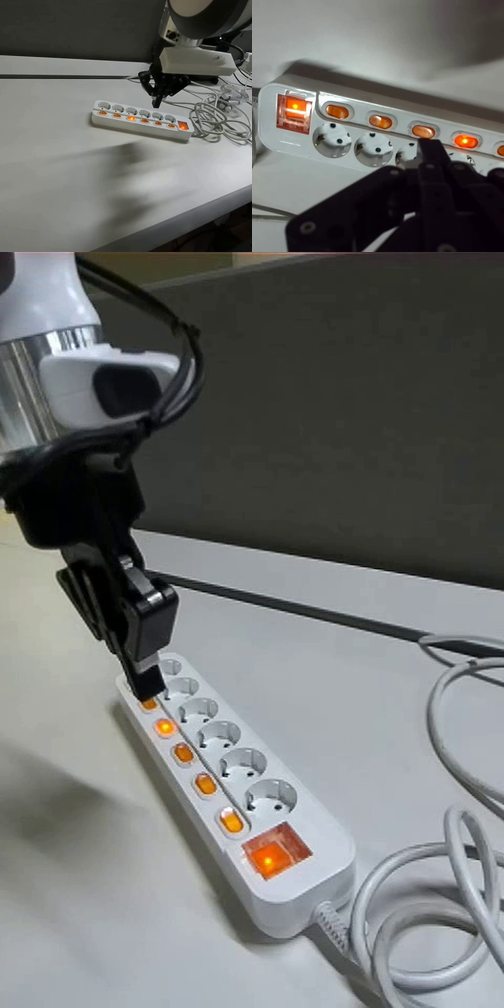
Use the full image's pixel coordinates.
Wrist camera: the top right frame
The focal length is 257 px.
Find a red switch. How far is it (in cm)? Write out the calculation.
Location: (294, 112)
Endpoints: (277, 112), (310, 116)
Size in the image = sqrt((310 - 277)^2 + (116 - 112)^2) = 33 px
Physical size ≈ 3.2 cm
Depth = focal length * physical size / size in the image = 257 * 3.2 / 33 = 24.9 cm
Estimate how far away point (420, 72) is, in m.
0.257
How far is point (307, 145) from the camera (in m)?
0.257
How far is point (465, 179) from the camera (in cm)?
11.7
